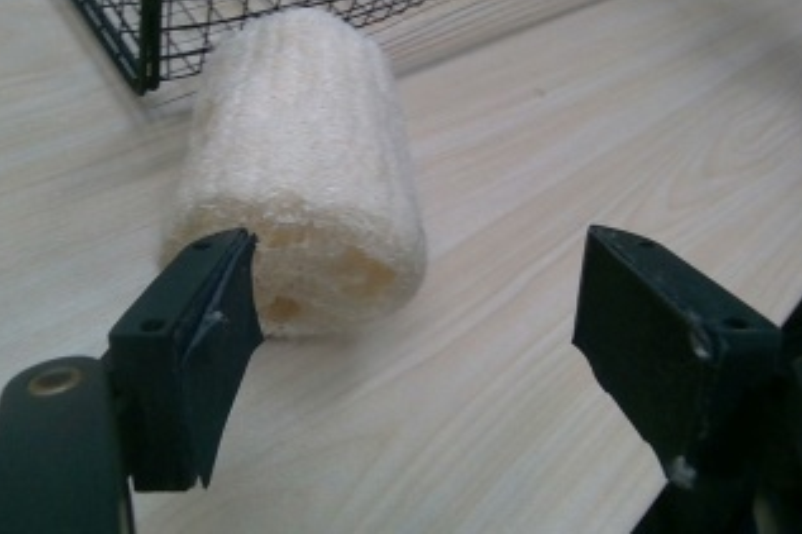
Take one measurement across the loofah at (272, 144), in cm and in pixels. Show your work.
True size ≈ 9.0 cm
Edge pixels: (250, 24), (308, 335)
Size in the image = √((308 - 250)² + (335 - 24)²) = 316 px
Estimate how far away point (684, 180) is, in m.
0.274
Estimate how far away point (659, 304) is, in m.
0.075
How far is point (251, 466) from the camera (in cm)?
14.9
